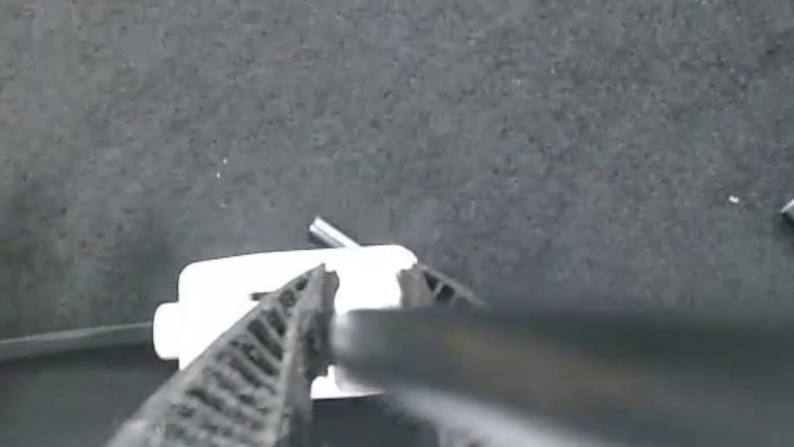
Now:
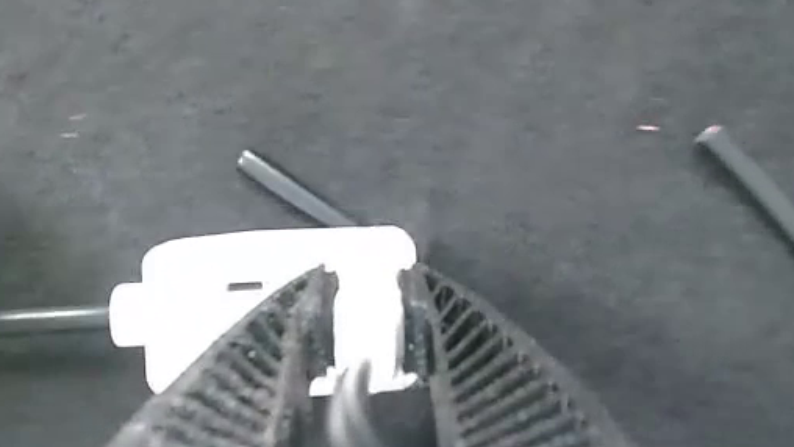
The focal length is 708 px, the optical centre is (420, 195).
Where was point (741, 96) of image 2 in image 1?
out of view
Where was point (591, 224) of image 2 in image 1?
[681, 282]
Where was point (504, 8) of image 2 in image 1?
[599, 92]
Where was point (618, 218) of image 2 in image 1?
[706, 277]
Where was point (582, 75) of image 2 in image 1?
[669, 151]
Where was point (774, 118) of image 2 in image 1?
out of view
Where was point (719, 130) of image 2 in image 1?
out of view
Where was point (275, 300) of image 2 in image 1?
on the gripper
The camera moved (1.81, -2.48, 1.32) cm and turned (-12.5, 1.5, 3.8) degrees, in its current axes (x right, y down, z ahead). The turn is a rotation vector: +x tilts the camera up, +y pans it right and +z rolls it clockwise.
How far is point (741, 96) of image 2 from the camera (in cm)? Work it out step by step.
In image 1: out of view, so can't triangulate
Estimated depth: about 14.6 cm
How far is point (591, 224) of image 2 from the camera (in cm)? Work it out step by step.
In image 1: (681, 282)
Lens distortion: small
Corrected for the turn = (681, 282) rotated by (12.5, -1.5, -3.8) degrees = (660, 110)
Disparity in y = 110 - 224 = -114 px
Pixels from centre = 110 - 195 = -85 px
Depth = (focal length * move down - pixels from centre * move ahead) / disparity = (708 * (-2.48) - (-85) * 1.32) / (-114) = (-1755.84 - (-112.2)) / (-114) = -1643.64 / (-114) = 14.4 cm
